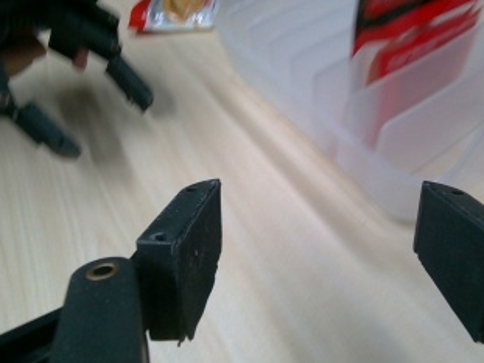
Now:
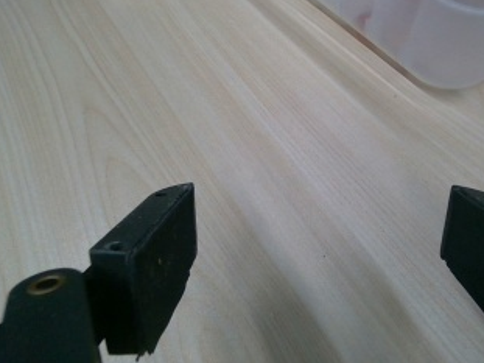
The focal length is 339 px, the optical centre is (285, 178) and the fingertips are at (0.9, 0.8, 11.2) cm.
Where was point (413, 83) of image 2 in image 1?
[377, 212]
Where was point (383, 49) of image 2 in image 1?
[352, 176]
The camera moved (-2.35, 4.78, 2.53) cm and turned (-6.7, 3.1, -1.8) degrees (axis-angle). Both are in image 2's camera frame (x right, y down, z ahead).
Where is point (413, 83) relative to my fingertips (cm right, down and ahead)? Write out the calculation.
Same point in image 1: (377, 212)
Lens distortion: small
With the camera's turn undone = (377, 212) rotated by (6.7, -3.1, 1.8) degrees = (357, 175)
Shift in y = 175 - 83 = 92 px
Pixels from centre = 175 - 178 = -3 px
Depth = (focal length × move down - pixels from centre × move ahead) / shift = (339 × 4.78 - (-3) × 2.53) / 92 = (1620.42 - (-7.59)) / 92 = 1628.01 / 92 = 17.7 cm
Right of the camera = (x - centre x) × depth / focal length = (413 - 285) × 17.7 / 339 = 6.7 cm
Down from the camera = (y - centre y) × depth / focal length = (83 - 178) × 17.7 / 339 = -5.0 cm
Offset = (right, down, depth) - fingertips = (6.7, -5.0, 17.7) - (0.9, 0.8, 11.2) = (5.8, -5.8, 6.5) cm
If I closed now, would that point be between the fingertips? no
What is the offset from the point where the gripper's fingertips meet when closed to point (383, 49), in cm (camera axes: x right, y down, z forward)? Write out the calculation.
Same point in image 1: (352, 176)
Lens distortion: small
With the camera's turn undone = (352, 176) rotated by (6.7, -3.1, 1.8) degrees = (334, 138)
Shift in y = 138 - 49 = 89 px
Pixels from centre = 138 - 178 = -40 px
Depth = (focal length × move down - pixels from centre × move ahead) / shift = (339 × 4.78 - (-40) × 2.53) / 89 = (1620.42 - (-101.2)) / 89 = 1721.62 / 89 = 19.3 cm
Right of the camera = (x - centre x) × depth / focal length = (383 - 285) × 19.3 / 339 = 5.6 cm
Down from the camera = (y - centre y) × depth / focal length = (49 - 178) × 19.3 / 339 = -7.3 cm
Offset = (right, down, depth) - fingertips = (5.6, -7.3, 19.3) - (0.9, 0.8, 11.2) = (4.7, -8.1, 8.1) cm
If I closed now, would that point be between the fingertips? no
